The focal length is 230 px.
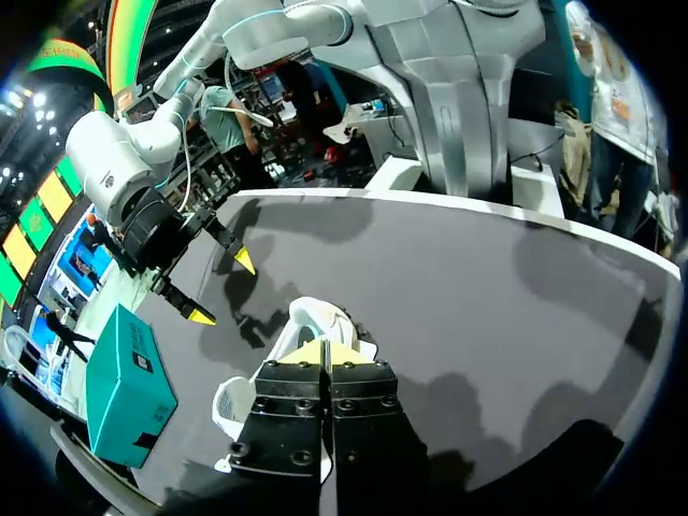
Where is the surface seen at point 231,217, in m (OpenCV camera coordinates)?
(-0.382, -0.145, 0.761)

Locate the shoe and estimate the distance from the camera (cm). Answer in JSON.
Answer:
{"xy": [318, 318], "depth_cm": 21.4}

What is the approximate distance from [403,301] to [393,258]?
8.3 centimetres

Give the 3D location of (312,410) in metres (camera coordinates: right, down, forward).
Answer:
(-0.008, 0.053, 0.066)

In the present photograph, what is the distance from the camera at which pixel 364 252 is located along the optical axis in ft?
1.308

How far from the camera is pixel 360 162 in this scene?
2.111 metres

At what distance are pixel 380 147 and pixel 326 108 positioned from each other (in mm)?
2011

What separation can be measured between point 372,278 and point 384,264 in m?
0.032

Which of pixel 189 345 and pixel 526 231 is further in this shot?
pixel 189 345

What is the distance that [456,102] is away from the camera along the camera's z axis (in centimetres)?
41.9

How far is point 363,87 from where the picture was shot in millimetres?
999

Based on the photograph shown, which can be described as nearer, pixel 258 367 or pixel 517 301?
pixel 517 301

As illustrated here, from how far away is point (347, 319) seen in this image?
0.245m

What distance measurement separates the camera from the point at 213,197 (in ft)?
7.063

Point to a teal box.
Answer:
(124, 382)

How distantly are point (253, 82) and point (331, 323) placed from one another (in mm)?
2848

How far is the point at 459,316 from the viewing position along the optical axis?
10.20 inches

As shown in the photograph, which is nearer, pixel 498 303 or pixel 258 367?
pixel 498 303

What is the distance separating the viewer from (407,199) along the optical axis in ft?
1.483
